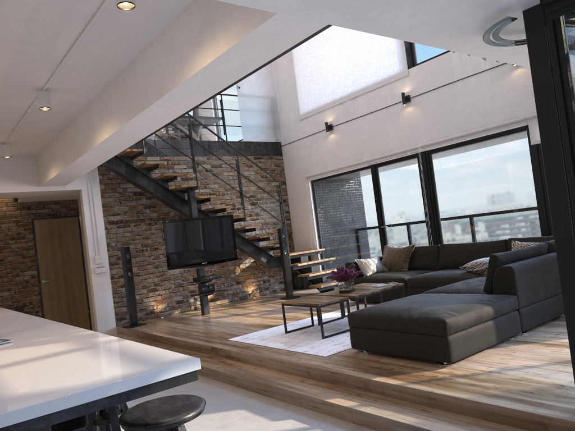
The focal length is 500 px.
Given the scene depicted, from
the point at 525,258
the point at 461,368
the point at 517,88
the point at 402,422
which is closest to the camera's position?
the point at 402,422

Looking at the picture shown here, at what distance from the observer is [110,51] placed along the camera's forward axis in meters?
3.88

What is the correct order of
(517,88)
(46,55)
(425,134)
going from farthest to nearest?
1. (425,134)
2. (517,88)
3. (46,55)

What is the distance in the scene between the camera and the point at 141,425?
6.23ft

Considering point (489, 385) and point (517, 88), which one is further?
point (517, 88)

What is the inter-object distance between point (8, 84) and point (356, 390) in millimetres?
3837

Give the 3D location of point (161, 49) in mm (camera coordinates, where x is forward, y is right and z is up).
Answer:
(3692, -935, 1287)

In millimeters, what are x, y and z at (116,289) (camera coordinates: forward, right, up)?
(7763, -2666, -1032)

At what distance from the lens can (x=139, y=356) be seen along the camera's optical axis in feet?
5.87

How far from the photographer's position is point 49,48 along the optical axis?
3.69m

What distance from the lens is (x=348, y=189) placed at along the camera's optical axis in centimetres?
872

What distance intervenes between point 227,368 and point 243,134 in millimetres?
5640

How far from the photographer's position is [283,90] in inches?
386

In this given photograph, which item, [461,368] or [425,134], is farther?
[425,134]

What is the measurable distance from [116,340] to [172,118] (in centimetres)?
266

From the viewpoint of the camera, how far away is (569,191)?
243cm

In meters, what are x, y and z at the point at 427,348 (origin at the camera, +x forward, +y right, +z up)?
(3.63, 1.02, -0.91)

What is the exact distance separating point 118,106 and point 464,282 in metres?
3.70

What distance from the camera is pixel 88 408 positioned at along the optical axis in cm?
142

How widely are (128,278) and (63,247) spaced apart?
227cm

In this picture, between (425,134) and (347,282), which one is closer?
(347,282)

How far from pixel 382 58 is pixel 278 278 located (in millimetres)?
4428

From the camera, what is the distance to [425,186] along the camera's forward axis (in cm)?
740
